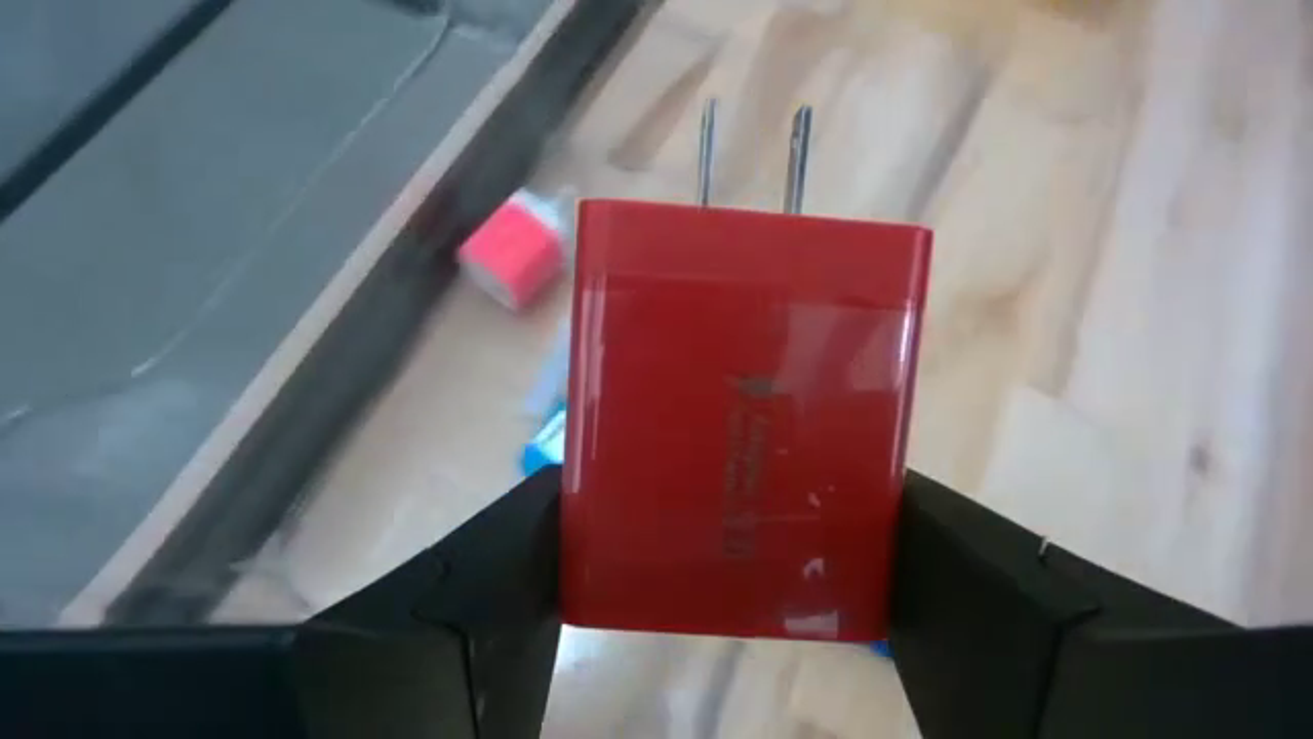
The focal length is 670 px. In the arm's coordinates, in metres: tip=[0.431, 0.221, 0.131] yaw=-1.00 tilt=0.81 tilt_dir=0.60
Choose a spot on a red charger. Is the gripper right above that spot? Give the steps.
Red charger: pixel (743, 411)
Going straight down, the gripper lands at: (722, 492)
Error right in the image ≈ 0.001 m
Error up in the image ≈ 0.001 m
Image right, in the arm's axes = (cos(yaw), sin(yaw)) = (cos(-1.00), sin(-1.00)) = (0.540, -0.841)
Image up, in the arm's axes = (-sin(yaw), cos(yaw)) = (0.841, 0.540)
Move = error right × image right + error up × image up = 0.001 × (0.540, -0.841) + 0.001 × (0.841, 0.540) = (0.001, 0.000) m
Goal = tip + move = (0.431, 0.221) + (0.001, 0.000) = (0.432, 0.221) m
Length of the move = √(0.001² + 0.000²) = 0.001 m
Lined up (within 0.02 m)? 0.001 < 0.02, so yes
